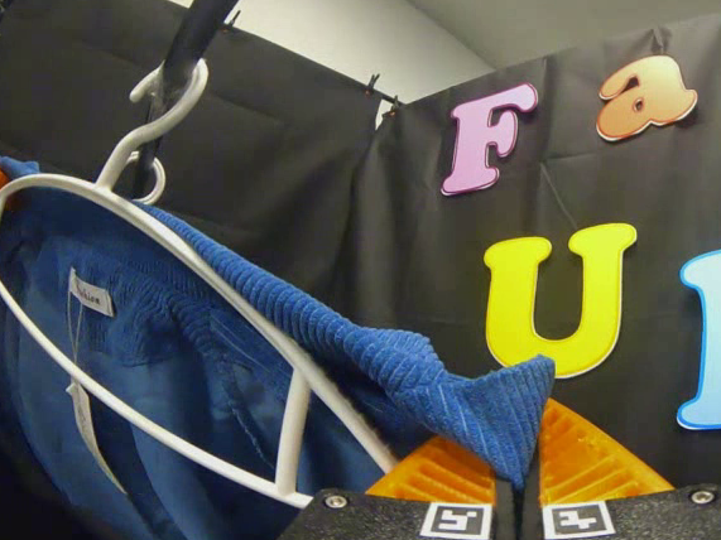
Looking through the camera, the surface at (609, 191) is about twenty-three inches away.
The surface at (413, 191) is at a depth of forty-two inches.
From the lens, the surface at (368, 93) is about fifty inches away.
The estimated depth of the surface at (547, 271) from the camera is twenty-six inches.
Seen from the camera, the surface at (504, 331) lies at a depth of twenty-seven inches.
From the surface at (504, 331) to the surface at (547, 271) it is six inches.
